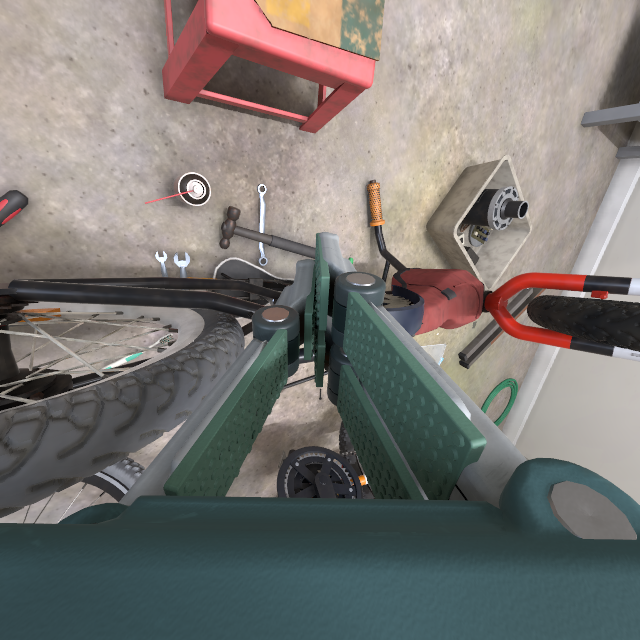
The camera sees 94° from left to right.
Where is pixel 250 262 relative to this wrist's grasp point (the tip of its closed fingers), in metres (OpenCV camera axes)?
(-0.167, -0.125, 0.552)

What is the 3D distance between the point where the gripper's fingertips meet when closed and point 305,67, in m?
0.435

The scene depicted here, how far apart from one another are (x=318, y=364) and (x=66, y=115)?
64.3 centimetres

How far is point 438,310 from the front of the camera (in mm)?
455

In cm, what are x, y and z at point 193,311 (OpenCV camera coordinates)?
(-16.7, -1.1, 39.3)

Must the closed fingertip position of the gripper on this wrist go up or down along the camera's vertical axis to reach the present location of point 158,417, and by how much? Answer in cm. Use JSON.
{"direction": "down", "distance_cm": 7.6}

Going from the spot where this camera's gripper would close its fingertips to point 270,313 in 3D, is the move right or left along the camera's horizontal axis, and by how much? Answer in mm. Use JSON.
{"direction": "left", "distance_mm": 18}

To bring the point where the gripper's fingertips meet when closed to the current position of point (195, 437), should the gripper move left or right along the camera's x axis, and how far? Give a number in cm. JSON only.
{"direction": "left", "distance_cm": 2.8}

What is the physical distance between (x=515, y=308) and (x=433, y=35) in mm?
1157

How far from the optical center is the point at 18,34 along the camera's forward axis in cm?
43.3

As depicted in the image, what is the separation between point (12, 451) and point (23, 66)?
0.619 meters

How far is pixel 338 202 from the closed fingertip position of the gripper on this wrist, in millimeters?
687

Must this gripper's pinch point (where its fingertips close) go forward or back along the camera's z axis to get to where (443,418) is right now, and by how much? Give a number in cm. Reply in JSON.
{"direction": "back", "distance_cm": 11.3}

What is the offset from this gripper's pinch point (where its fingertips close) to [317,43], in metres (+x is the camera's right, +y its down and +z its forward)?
(-0.001, -0.374, 0.245)

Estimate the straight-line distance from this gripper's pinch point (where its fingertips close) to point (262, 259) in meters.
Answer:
0.598

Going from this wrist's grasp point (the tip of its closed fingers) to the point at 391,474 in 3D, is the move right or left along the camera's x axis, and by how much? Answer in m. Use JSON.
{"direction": "right", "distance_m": 0.024}

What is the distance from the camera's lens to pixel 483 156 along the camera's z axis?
3.316ft

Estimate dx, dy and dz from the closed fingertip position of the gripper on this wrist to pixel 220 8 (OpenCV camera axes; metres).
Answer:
(-0.116, -0.355, 0.179)

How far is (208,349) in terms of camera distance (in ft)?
0.806

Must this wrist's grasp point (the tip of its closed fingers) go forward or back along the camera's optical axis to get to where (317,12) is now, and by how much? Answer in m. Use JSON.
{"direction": "forward", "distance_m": 0.228}
